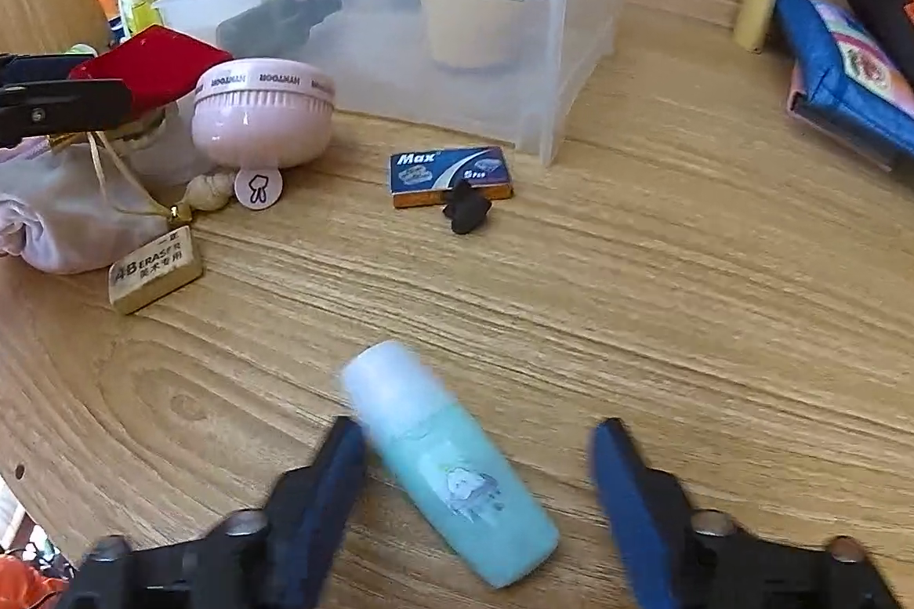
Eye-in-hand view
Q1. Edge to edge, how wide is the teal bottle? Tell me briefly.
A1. About 24 millimeters.

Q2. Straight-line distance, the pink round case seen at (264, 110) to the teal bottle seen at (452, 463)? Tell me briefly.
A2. I'd say 137 millimeters.

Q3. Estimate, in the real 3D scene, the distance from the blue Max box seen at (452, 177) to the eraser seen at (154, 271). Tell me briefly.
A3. About 122 millimeters.

